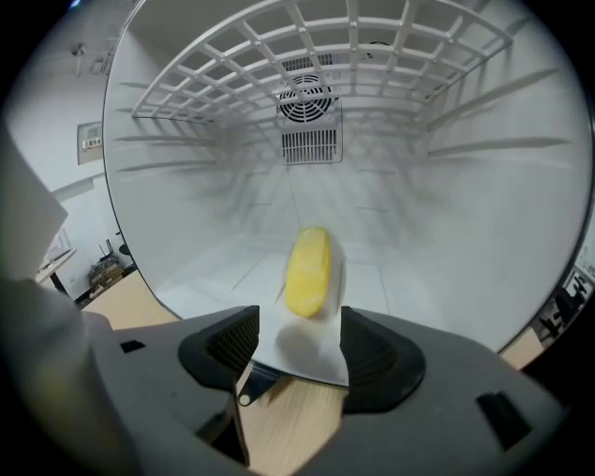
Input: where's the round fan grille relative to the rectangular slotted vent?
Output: Just above it.
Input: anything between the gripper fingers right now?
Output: No, they're open and empty.
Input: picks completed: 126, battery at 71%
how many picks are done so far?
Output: 126 picks
Input: distance from camera to the corn at (309, 274) (centimetres)?
Output: Approximately 13.7 cm.
Input: What's the spatial distance between the corn at (309, 274) and the spot at (307, 105) (centimetres)?
Output: I'd say 22.9 cm.
Input: Need depth of the surface at (253, 142) from the camera. Report lengths in centimetres.
Output: Somewhere near 21.9 cm.
Input: depth from camera for the spot at (307, 105)
Report lengths in centimetres.
Output: 16.0 cm.
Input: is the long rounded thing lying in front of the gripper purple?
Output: No, it's yellow.
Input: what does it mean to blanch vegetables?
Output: Boil briefly, then chill in ice water.
